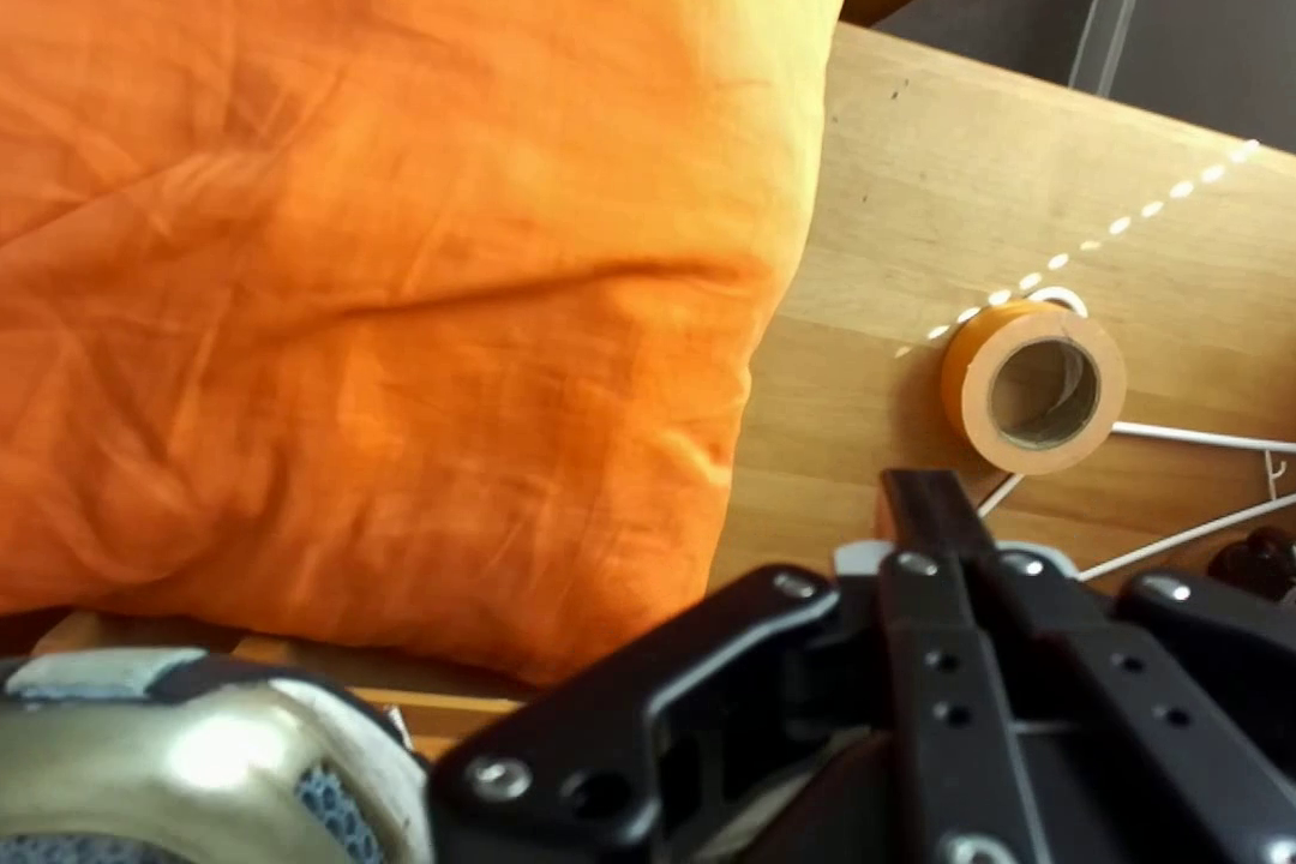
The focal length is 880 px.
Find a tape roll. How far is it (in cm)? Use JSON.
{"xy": [1038, 445], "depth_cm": 62.4}
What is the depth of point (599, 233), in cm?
34.1
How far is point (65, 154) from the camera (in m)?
0.297
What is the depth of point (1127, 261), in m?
0.646
